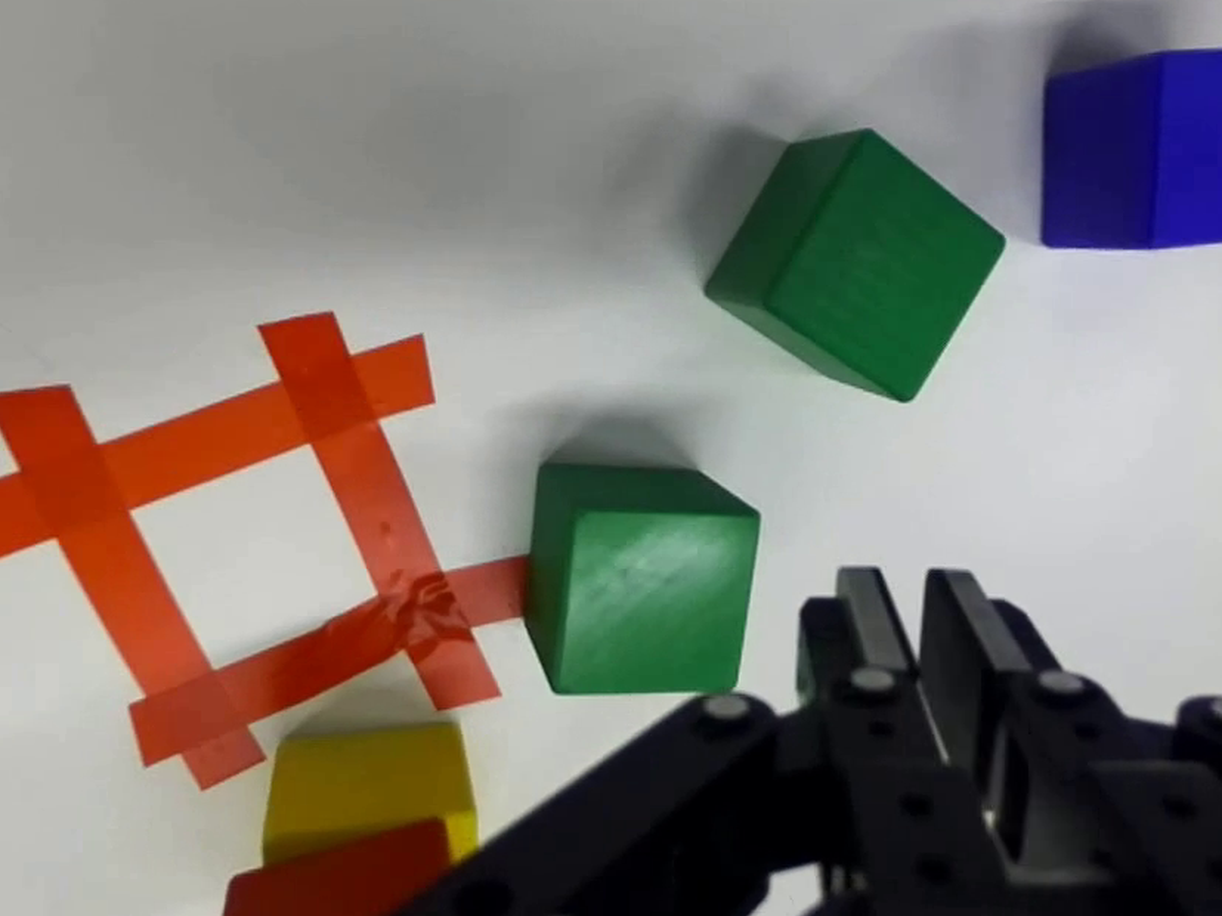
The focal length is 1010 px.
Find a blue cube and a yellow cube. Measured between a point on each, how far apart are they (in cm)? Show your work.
Blue cube: at (1171, 123), depth ≈ 26.4 cm
Yellow cube: at (370, 780), depth ≈ 26.4 cm
Gap in the image plane ≈ 27.0 cm
Depth gap = 26.4 - 26.4 = 0.0 cm
Total distance = √(gap in the image plane² + depth gap²) = √(27.0² + 0.0²) = 27.0 cm
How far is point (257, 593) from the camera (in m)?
0.269
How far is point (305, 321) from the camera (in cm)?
25.6
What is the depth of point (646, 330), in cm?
28.4
